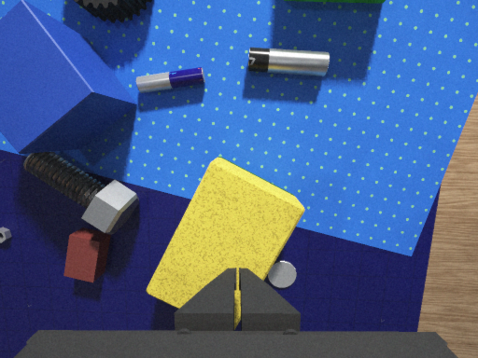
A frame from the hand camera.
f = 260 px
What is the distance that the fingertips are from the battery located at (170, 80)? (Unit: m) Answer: Approx. 0.125 m.
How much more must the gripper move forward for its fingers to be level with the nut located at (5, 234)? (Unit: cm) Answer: Approx. 5.3 cm.
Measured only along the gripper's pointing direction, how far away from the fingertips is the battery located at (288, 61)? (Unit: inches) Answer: Approx. 1.5 in.
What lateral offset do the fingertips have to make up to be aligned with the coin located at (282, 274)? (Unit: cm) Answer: Right 3.4 cm.
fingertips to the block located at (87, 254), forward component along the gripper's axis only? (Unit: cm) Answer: Approx. 4.1 cm.
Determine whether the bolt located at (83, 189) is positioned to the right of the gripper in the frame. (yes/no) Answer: No.
